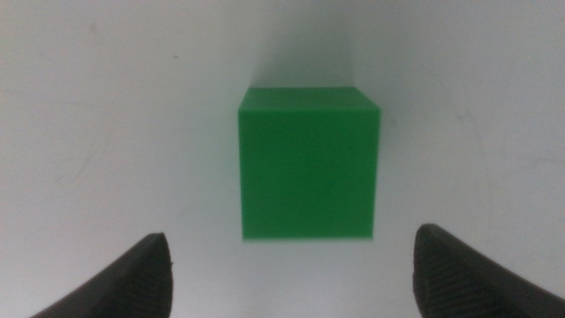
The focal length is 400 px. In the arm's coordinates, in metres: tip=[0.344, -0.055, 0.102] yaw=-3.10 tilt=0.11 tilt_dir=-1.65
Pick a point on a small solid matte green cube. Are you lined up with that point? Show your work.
Small solid matte green cube: at (309, 127)
Where the gripper would land: (296, 226)
Error right in the image ≈ 0.005 m
Error up in the image ≈ 0.035 m
Image right, in the arm's axes = (cos(yaw), sin(yaw)) = (cos(-3.10), sin(-3.10)) = (-0.999, -0.042)
Image up, in the arm's axes = (-sin(yaw), cos(yaw)) = (0.042, -0.999)
Move = error right × image right + error up × image up = 0.005 × (-0.999, -0.042) + 0.035 × (0.042, -0.999) = (-0.004, -0.035) m
Target = tip + move = (0.344, -0.055) + (-0.004, -0.035) = (0.340, -0.090) m
Distance to move = √((-0.004)² + (-0.035)²) = 0.035 m
Lined up (within 0.02 m)? 0.035 ≥ 0.02, so no
